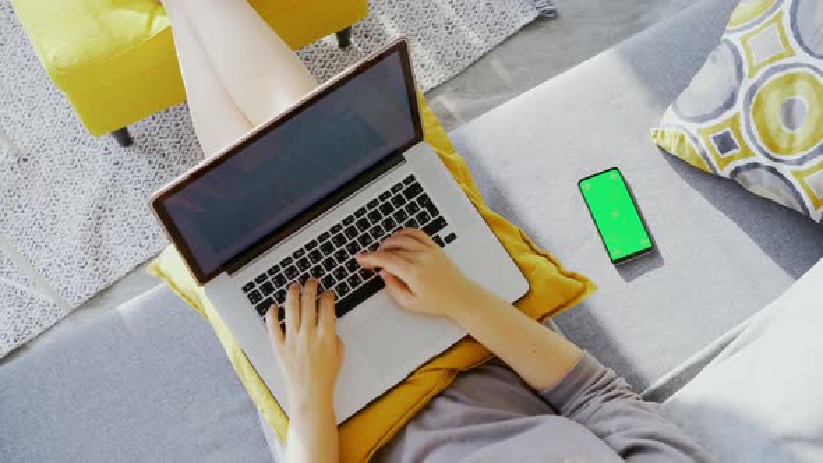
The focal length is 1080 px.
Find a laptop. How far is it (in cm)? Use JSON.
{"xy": [329, 222], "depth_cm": 141.2}
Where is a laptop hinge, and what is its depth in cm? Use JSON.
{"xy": [313, 212], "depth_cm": 140.6}
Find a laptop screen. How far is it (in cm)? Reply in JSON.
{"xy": [293, 163], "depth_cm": 132.9}
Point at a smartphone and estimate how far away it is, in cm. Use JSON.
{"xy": [615, 215], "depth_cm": 150.8}
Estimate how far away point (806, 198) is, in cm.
142.3
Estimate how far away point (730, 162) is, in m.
1.483
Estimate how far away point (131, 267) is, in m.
1.917
